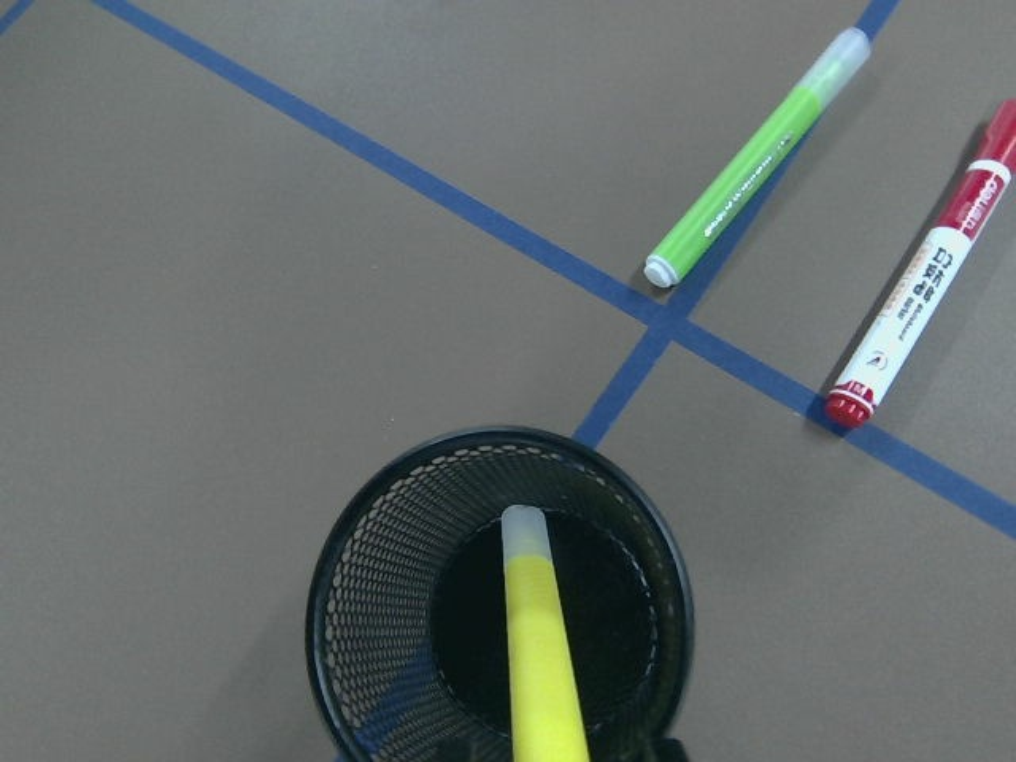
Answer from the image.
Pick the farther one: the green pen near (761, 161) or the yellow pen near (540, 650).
the green pen
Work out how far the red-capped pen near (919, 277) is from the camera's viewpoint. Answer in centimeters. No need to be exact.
26 centimeters
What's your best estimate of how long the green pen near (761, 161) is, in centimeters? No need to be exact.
14 centimeters
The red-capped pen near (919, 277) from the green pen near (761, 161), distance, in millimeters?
73 millimeters
